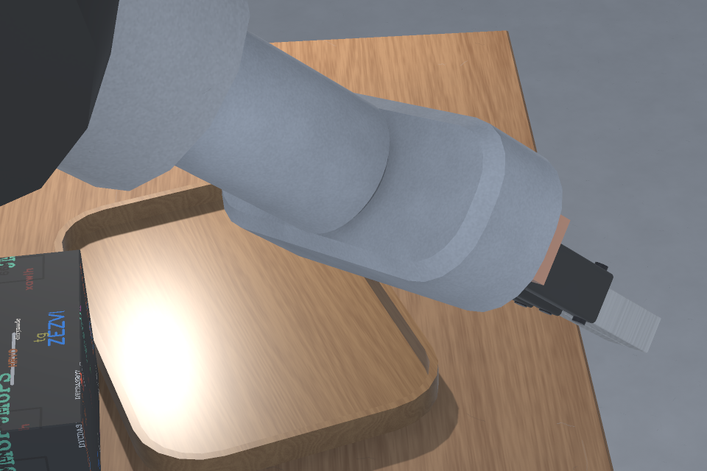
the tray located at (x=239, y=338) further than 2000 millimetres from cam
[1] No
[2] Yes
[1] No
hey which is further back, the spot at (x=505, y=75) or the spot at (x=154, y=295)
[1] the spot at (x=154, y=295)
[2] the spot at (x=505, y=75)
[2] the spot at (x=505, y=75)
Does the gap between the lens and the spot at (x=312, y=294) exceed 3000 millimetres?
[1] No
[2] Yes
[1] No
